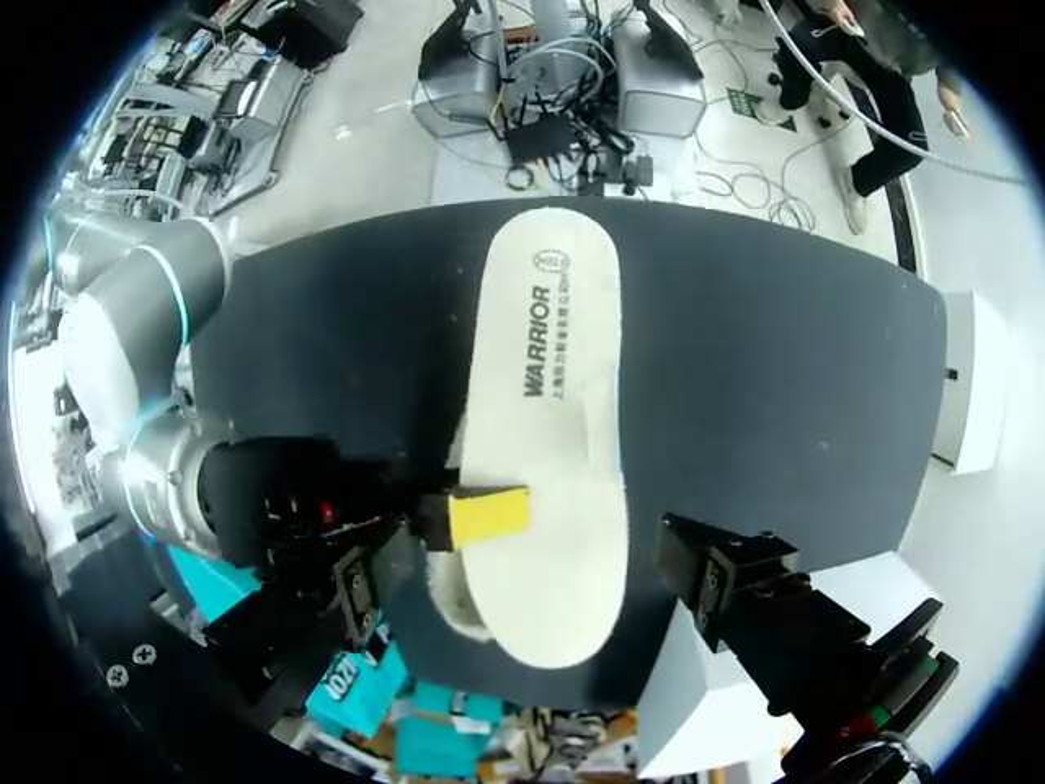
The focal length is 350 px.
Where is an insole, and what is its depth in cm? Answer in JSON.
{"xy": [546, 583], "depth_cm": 16.0}
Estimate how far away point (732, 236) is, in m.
0.241
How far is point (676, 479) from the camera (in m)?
0.291
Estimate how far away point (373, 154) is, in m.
0.967
